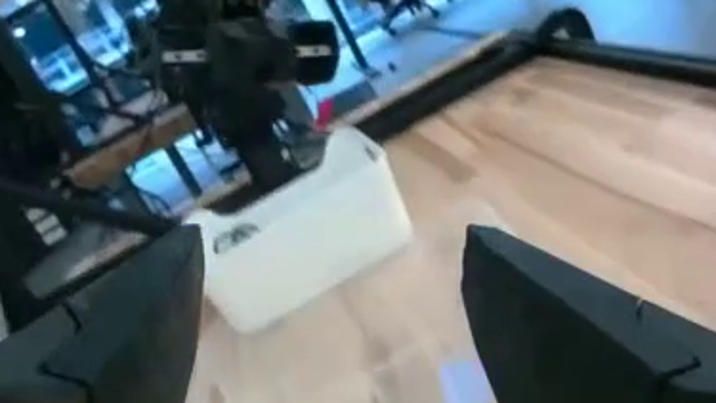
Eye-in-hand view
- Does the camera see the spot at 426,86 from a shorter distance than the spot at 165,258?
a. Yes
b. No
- b.
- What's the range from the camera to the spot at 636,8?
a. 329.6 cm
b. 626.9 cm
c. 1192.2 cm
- a.
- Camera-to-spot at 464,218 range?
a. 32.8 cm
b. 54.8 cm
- b.
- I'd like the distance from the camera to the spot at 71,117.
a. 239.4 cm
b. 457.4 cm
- a.
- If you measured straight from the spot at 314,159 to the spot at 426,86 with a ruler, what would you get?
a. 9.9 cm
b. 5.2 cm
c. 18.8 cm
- c.
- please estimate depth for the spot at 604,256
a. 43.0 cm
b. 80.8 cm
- a.
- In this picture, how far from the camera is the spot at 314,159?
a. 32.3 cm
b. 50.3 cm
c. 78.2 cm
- c.
